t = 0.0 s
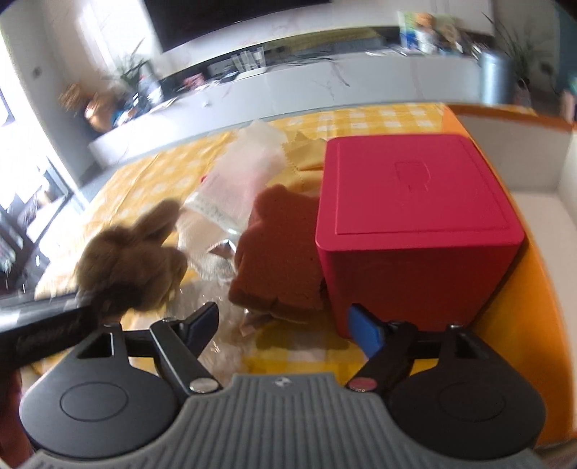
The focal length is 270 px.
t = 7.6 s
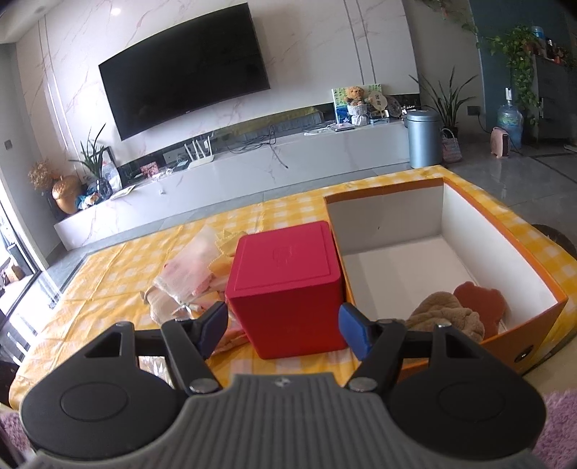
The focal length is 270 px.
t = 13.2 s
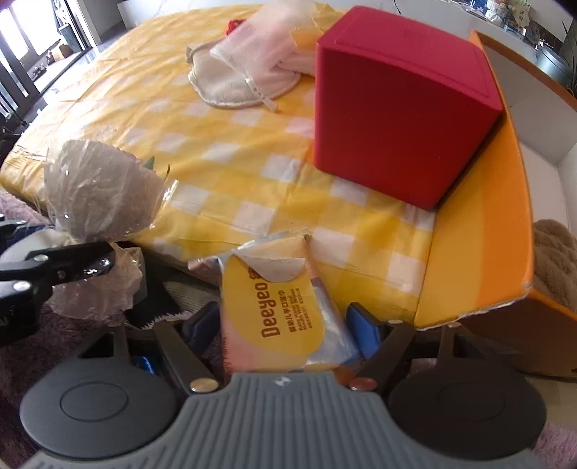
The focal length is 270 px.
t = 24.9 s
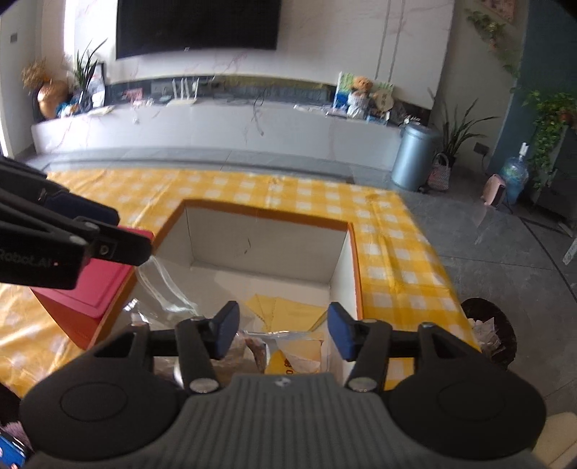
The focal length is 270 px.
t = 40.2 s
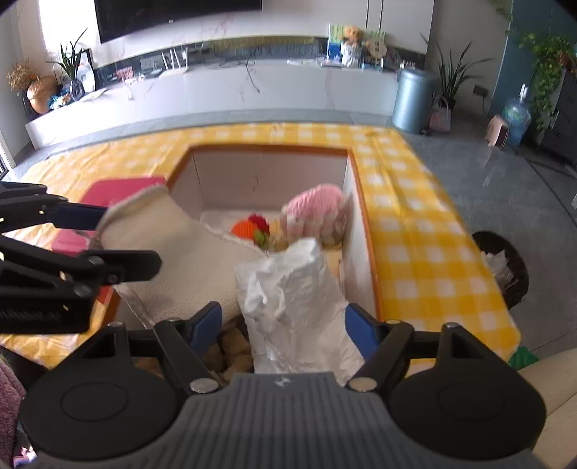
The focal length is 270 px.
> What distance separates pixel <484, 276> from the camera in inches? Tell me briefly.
Pixel <484, 276> sits about 12.3in away.
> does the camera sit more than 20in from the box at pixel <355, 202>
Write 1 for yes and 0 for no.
0
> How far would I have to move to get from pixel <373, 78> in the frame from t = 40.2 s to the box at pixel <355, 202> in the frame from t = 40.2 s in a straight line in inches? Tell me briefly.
About 62.6in apart.
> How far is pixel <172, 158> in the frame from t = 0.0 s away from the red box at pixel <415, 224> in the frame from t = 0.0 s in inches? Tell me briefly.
22.2in
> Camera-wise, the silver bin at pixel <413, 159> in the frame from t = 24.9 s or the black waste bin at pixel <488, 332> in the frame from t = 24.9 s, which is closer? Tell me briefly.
The black waste bin is closer to the camera.
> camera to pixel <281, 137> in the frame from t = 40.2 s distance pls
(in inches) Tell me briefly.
Pixel <281, 137> in the frame from t = 40.2 s sits about 20.9in away.
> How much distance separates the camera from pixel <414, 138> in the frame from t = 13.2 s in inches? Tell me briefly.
I'd estimate 5.9in.
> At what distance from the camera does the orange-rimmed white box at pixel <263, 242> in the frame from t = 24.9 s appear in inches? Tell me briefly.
13.4in.
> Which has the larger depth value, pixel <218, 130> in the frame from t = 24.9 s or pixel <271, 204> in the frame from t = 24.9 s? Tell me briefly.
Pixel <218, 130> in the frame from t = 24.9 s sits farther back.
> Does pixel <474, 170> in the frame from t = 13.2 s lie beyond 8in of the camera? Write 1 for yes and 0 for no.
0
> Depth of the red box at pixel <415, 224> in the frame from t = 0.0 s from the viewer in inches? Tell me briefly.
4.9in or so.
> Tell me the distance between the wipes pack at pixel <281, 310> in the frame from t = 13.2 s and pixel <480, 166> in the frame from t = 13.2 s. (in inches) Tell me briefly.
Straight line: 5.7in.
